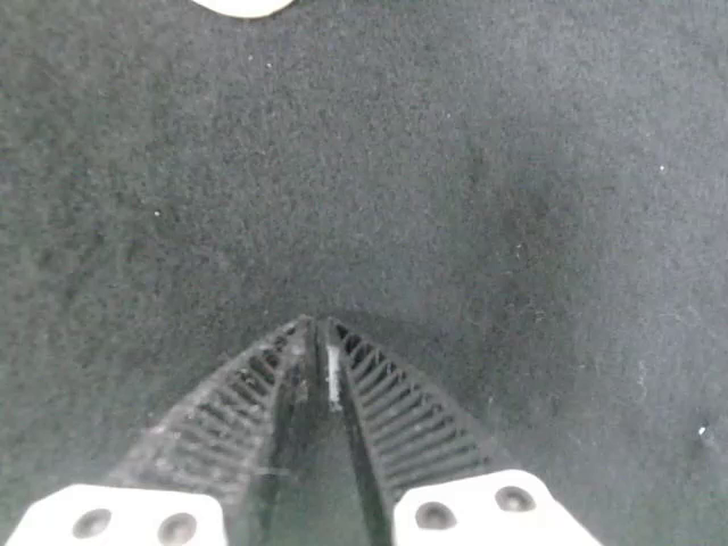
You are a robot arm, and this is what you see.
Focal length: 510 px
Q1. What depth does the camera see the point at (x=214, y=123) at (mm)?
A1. 125 mm from the camera.

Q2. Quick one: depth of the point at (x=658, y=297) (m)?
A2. 0.159 m or so.

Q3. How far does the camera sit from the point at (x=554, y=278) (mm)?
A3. 150 mm.

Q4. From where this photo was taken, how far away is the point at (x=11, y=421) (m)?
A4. Somewhere near 0.109 m.

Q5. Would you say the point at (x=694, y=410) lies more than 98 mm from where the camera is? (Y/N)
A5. Y

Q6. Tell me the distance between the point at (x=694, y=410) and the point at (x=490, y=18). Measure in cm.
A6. Roughly 13.5 cm.

